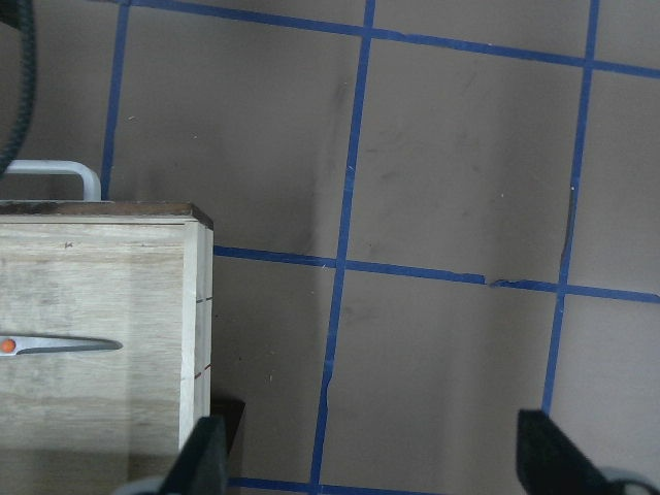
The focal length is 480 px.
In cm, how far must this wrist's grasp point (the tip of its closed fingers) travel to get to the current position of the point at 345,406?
35.8

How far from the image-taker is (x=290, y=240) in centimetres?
49.3

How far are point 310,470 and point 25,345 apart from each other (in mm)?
299

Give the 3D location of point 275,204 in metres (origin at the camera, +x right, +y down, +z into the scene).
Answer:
(-0.057, -0.046, 0.491)

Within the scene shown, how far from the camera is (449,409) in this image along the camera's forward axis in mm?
508

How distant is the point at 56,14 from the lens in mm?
471

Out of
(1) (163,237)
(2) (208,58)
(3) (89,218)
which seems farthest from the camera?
(2) (208,58)

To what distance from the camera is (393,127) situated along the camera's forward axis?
49.5 cm

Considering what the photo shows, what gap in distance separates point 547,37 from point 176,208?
42.5 cm

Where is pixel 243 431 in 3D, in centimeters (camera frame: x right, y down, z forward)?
(-9.1, 18.9, 49.6)

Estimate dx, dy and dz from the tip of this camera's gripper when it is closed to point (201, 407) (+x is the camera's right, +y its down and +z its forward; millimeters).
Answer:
(-106, 57, 187)

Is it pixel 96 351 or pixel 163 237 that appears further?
pixel 96 351

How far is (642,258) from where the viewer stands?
0.515 metres

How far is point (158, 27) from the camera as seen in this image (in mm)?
477

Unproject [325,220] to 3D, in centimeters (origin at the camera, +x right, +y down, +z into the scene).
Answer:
(-0.6, -3.0, 49.4)

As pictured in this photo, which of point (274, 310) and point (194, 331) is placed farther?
point (274, 310)

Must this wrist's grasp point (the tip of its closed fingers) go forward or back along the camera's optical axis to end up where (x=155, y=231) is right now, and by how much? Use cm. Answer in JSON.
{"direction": "forward", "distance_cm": 18.1}

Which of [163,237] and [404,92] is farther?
[404,92]

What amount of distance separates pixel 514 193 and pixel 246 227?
282 millimetres

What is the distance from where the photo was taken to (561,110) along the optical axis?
504mm

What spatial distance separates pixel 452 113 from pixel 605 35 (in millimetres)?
186

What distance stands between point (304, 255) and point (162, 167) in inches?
6.63

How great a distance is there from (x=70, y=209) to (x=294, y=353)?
0.264 meters

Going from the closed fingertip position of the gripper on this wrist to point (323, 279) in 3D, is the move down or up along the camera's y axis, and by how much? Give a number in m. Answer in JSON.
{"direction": "up", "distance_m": 0.026}

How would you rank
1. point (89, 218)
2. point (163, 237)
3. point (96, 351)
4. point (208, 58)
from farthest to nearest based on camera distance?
point (208, 58)
point (96, 351)
point (163, 237)
point (89, 218)

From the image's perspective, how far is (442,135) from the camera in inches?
19.60

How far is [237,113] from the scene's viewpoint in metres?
0.485
